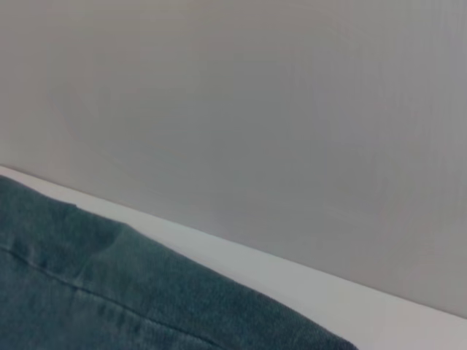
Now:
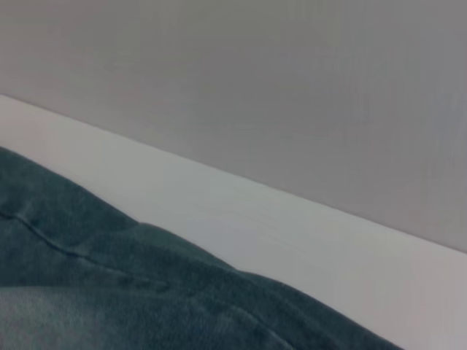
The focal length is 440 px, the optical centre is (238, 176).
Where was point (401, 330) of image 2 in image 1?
out of view
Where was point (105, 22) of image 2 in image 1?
[147, 136]
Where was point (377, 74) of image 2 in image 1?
[352, 173]
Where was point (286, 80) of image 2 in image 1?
[285, 177]
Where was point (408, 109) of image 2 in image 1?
[380, 199]
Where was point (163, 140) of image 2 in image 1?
[196, 223]
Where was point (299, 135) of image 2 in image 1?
[301, 219]
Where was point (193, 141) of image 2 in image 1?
[219, 224]
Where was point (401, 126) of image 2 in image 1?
[378, 211]
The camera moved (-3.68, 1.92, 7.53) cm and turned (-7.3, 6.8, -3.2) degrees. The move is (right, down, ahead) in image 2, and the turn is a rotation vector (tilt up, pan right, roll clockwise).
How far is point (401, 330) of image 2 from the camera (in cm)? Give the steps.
In image 1: out of view, so can't triangulate
Depth by eye: about 25.5 cm
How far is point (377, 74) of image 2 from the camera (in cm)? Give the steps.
In image 1: (352, 173)
Lens distortion: small
With the camera's turn undone = (352, 173) rotated by (7.3, -6.8, 3.2) degrees = (300, 122)
Disparity in x = 300 - 377 = -77 px
Pixels from centre = 300 - 238 = 62 px
Depth = (focal length * move right - pixels from centre * move ahead) / disparity = (440 * (-3.68) - 62 * 7.53) / (-77) = (-1619.2 - 466.86) / (-77) = -2086.06 / (-77) = 27.1 cm
